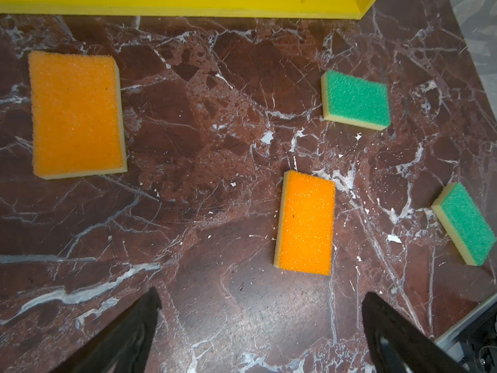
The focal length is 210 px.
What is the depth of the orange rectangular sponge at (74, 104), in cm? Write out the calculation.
Physical size ~ 11.8 cm
Edges: (70, 54), (80, 176)
Size in the image = sqrt((80 - 70)**2 + (176 - 54)**2) = 122 px
Depth = focal length * physical size / size in the image = 210 * 11.8 / 122 = 20.3 cm
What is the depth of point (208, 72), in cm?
27.6
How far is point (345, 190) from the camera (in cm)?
31.1
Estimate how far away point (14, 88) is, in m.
0.209
